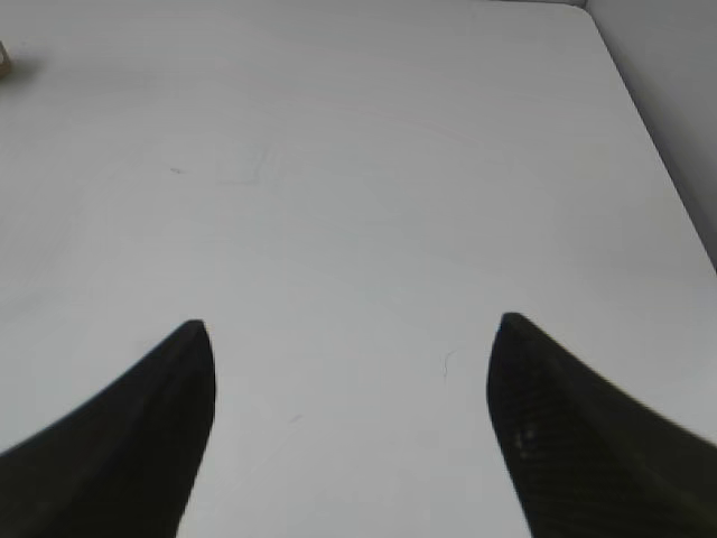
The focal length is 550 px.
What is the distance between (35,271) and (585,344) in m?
0.367

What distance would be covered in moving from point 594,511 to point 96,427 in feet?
0.232

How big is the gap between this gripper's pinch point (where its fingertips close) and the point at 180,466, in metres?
0.040

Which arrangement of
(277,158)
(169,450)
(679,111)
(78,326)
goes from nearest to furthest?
(169,450) → (78,326) → (277,158) → (679,111)

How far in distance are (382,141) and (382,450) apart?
259mm

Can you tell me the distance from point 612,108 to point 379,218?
0.855ft

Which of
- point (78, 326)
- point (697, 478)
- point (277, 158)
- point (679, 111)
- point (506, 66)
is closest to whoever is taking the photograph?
point (697, 478)

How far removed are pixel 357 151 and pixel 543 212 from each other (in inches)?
6.18

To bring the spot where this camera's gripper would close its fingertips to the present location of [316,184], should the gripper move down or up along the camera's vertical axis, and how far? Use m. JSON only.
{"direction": "up", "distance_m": 0.076}

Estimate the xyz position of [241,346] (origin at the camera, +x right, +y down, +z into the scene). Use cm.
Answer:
(-7.5, 6.2, 34.5)

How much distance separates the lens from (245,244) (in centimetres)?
39.4

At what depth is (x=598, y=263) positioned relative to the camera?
399mm

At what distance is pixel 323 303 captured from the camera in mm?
367

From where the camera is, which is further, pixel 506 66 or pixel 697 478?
pixel 506 66

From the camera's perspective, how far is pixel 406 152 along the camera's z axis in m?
0.462

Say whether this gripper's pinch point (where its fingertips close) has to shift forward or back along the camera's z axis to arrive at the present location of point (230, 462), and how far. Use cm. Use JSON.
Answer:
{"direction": "forward", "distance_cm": 18.1}

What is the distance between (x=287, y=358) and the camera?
0.342m

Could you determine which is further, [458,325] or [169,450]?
[458,325]

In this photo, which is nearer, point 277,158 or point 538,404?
point 538,404

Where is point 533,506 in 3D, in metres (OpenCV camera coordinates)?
(0.032, 0.047, 0.101)

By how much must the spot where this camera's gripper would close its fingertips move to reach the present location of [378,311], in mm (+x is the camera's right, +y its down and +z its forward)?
(13, 16, 245)

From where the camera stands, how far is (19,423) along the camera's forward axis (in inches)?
12.21

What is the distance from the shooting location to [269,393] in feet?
1.073

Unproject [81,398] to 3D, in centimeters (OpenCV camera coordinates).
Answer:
(-16.2, 8.7, 32.0)

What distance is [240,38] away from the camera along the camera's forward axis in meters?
0.552

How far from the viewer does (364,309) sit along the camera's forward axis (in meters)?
0.365

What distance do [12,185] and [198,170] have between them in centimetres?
13.6
